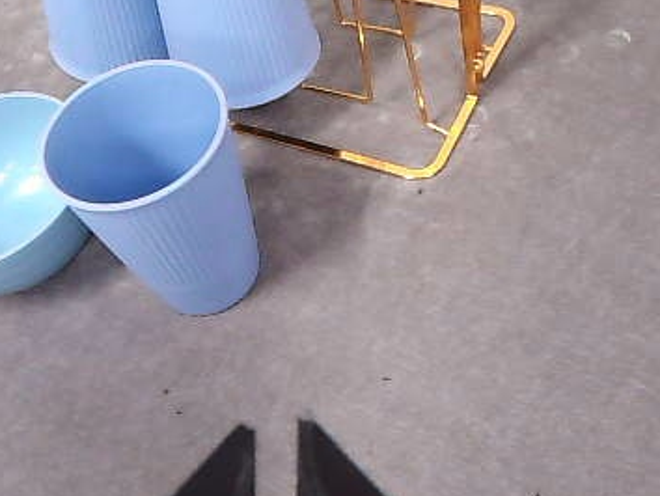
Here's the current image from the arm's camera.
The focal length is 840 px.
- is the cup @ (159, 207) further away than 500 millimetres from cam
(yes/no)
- no
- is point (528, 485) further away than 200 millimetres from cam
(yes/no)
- yes
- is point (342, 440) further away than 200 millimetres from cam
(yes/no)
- yes
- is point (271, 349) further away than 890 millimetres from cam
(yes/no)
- no
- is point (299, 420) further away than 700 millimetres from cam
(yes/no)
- no
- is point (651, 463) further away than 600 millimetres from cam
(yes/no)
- no
